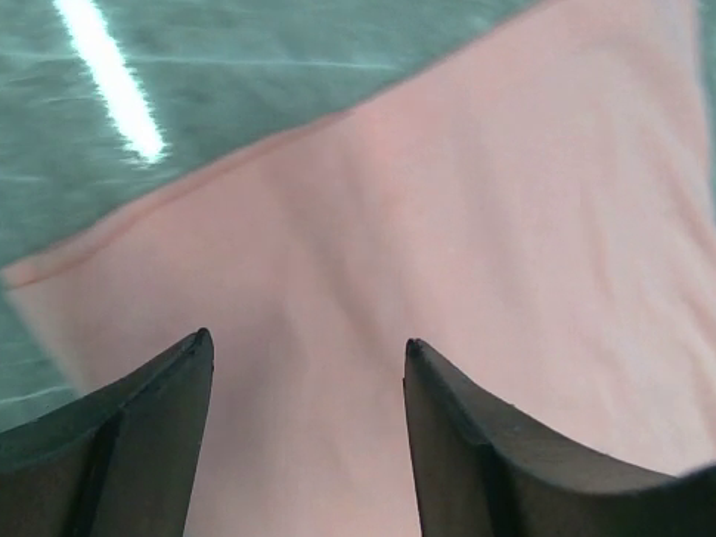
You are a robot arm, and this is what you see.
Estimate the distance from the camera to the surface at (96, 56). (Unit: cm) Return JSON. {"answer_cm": 17.2}
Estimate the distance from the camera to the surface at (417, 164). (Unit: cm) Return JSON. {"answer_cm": 23.4}
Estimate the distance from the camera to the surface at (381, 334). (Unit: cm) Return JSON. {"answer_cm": 24.2}
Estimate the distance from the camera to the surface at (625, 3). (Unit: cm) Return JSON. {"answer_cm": 27.5}
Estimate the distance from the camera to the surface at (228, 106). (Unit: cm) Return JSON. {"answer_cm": 19.4}
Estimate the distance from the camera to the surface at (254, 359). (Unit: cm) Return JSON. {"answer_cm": 21.6}
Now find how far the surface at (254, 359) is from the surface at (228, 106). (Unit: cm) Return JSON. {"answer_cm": 9.2}
